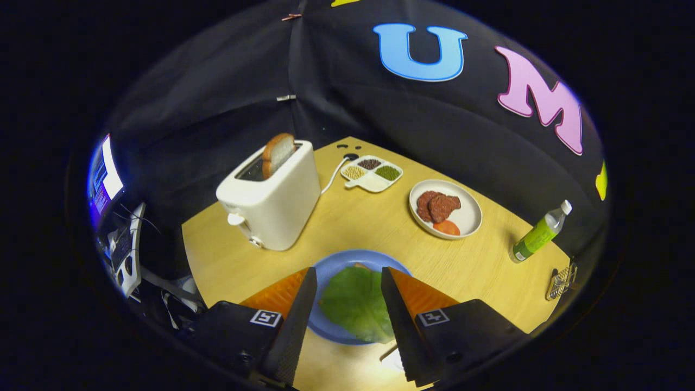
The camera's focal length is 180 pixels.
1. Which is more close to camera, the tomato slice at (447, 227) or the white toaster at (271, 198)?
The white toaster.
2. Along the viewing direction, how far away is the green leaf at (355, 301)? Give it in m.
About 0.233 m.
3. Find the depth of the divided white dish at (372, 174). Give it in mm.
About 491 mm.
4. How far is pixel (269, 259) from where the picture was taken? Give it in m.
About 0.311 m.
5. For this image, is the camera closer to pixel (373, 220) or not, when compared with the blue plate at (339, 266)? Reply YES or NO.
NO.
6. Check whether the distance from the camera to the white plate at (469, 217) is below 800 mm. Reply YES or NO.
YES.
